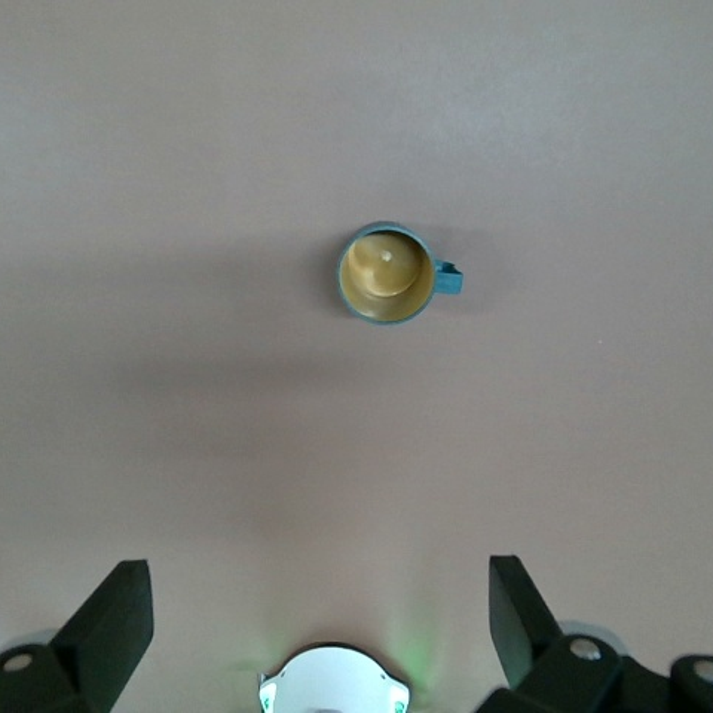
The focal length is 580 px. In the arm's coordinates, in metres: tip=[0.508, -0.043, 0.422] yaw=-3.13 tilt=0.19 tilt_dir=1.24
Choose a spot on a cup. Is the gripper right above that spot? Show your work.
Cup: pixel (389, 274)
Spot straight below the gripper: (371, 293)
Gap right in the picture ≈ 0.018 m
Gap up in the picture ≈ 0.018 m
Picture right, in the arm's axes = (cos(yaw), sin(yaw)) = (cos(-3.13), sin(-3.13)) = (-1.000, -0.012)
Picture up, in the arm's axes = (-sin(yaw), cos(yaw)) = (0.012, -1.000)
Move = gap right × picture right + gap up × picture up = 0.018 × (-1.000, -0.012) + 0.018 × (0.012, -1.000) = (-0.018, -0.018) m
New position = tip + move = (0.508, -0.043) + (-0.018, -0.018) = (0.490, -0.061) m
Length of the move = √((-0.018)² + (-0.018)²) = 0.025 m
Lined up (within 0.02 m)? 0.025 ≥ 0.02, so no
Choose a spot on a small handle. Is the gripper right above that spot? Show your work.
Small handle: pixel (449, 281)
Spot straight below the gripper: (371, 293)
Gap right in the picture ≈ 0.071 m
Gap up in the picture ≈ 0.019 m
Picture right, in the arm's axes = (cos(yaw), sin(yaw)) = (cos(-3.13), sin(-3.13)) = (-1.000, -0.012)
Picture up, in the arm's axes = (-sin(yaw), cos(yaw)) = (0.012, -1.000)
Move = gap right × picture right + gap up × picture up = 0.071 × (-1.000, -0.012) + 0.019 × (0.012, -1.000) = (-0.071, -0.020) m
New position = tip + move = (0.508, -0.043) + (-0.071, -0.020) = (0.437, -0.063) m
Length of the move = √((-0.071)² + (-0.020)²) = 0.074 m
Lined up (within 0.02 m)? 0.074 ≥ 0.02, so no
